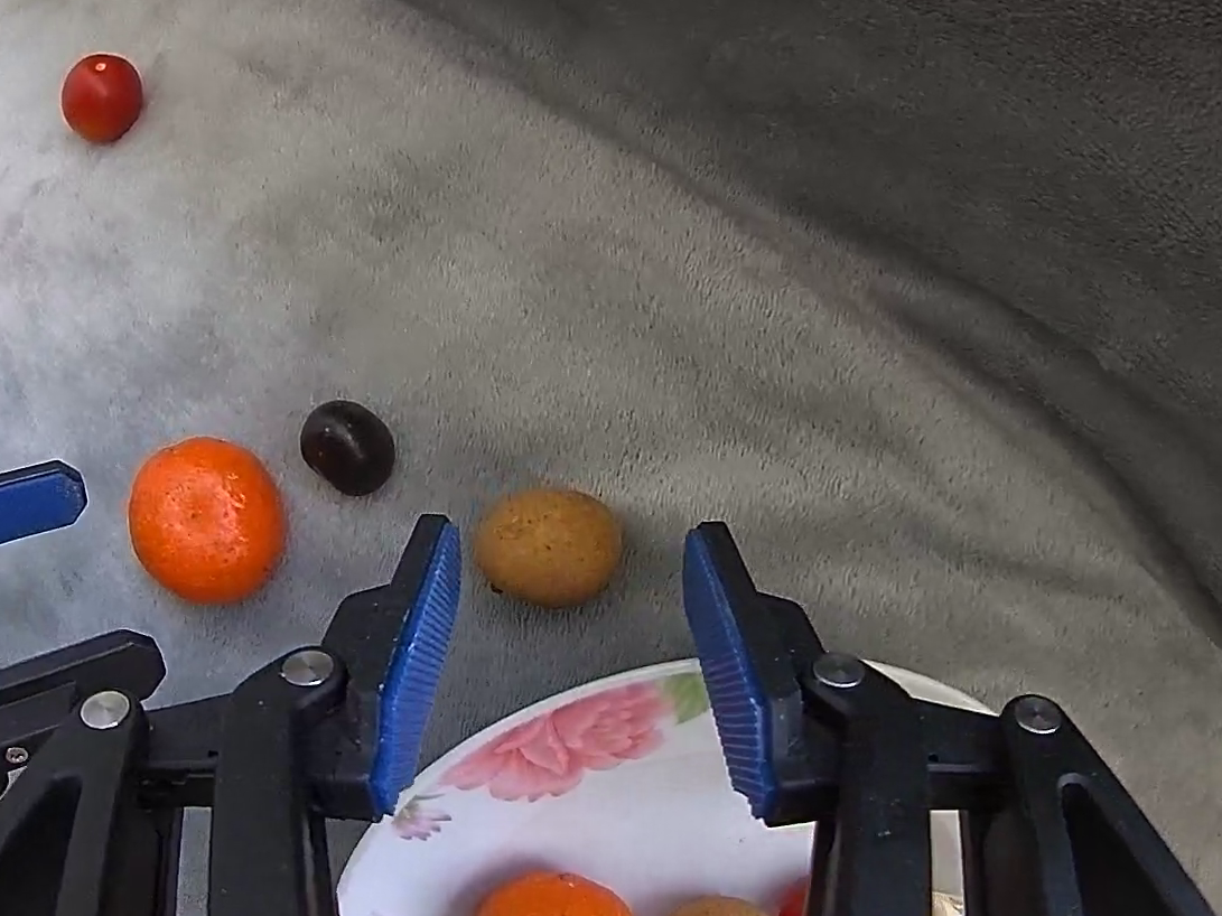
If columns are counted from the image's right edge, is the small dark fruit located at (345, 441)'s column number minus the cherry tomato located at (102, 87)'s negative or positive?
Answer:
Negative
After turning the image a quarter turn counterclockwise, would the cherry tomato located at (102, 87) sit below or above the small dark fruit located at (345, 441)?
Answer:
Below
